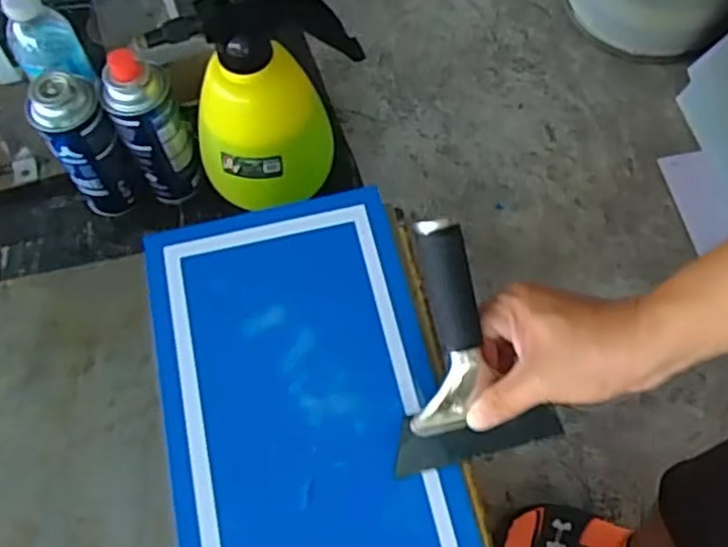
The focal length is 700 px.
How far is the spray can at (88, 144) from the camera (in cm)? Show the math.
Opposite edges: (47, 72), (113, 217)
Actual size ≈ 16.4 cm
Size in pixels = √((113 − 47)² + (217 − 72)²) = 159 px
Distance = focal length × actual size ÷ size in pixels = 700 × 16.4 ÷ 159 = 72.2 cm
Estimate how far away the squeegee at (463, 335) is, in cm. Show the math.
Opposite edges: (446, 219), (446, 467)
Actual size ≈ 16.0 cm
Size in pixels = 467 − 219 = 248 px
Distance = focal length × actual size ÷ size in pixels = 700 × 16.0 ÷ 248 = 45.2 cm
